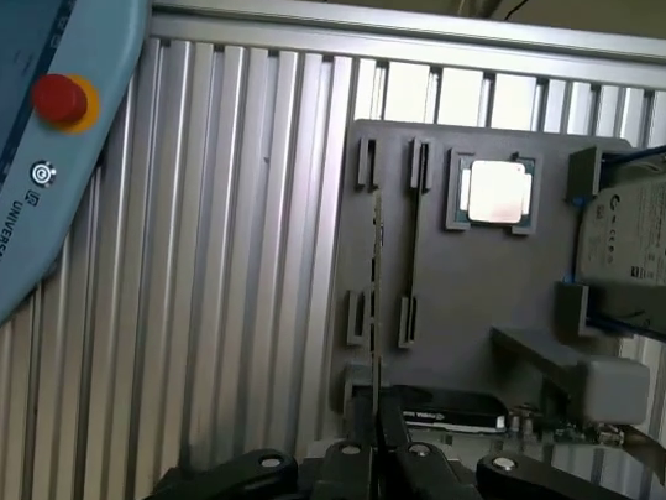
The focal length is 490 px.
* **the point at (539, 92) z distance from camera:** 36.5 cm.
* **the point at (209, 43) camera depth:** 36.1 cm.
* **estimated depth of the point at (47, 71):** 31.8 cm.
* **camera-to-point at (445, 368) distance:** 35.4 cm.
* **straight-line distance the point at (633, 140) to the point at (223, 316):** 33.2 cm.
